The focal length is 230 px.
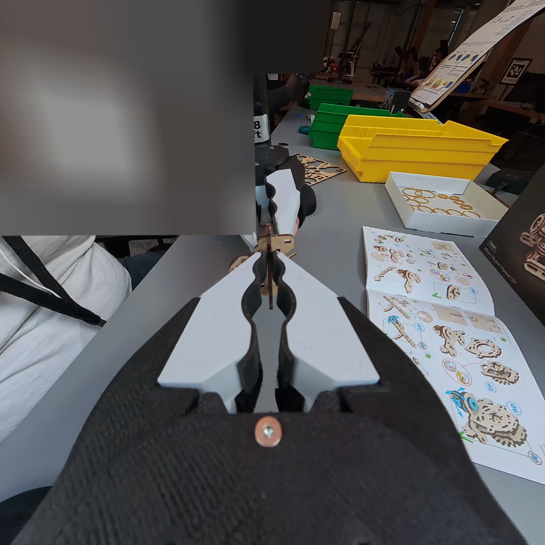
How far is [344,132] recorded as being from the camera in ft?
2.059

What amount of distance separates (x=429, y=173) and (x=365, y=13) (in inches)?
281.80

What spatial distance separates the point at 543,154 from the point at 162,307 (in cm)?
345.0

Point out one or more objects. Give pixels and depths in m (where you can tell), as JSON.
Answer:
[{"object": "black box", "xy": [519, 259], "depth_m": 0.289}, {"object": "bench", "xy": [333, 253], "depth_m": 0.330}, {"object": "propped sheet", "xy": [471, 50], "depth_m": 0.913}, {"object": "booklet", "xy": [442, 324], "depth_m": 0.238}, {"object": "white label", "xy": [261, 129]}]

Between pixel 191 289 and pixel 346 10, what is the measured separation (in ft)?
24.982

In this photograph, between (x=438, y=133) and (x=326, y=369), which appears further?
(x=438, y=133)

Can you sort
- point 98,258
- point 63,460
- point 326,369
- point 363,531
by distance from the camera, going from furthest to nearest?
1. point 98,258
2. point 63,460
3. point 326,369
4. point 363,531

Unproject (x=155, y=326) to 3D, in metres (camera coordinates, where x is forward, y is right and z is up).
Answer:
(0.228, -0.117, -0.054)

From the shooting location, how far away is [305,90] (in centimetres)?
105.6

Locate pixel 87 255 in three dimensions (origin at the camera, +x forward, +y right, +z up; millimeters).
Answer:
(320, -259, 24)

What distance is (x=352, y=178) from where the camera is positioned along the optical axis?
54.9cm

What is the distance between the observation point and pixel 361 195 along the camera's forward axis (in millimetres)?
482

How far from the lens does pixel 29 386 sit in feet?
0.781

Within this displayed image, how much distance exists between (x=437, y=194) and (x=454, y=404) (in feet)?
1.543

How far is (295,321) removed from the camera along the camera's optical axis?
0.274 feet

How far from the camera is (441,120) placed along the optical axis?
318.8 cm

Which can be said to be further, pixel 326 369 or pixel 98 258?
pixel 98 258

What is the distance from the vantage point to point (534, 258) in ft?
0.884
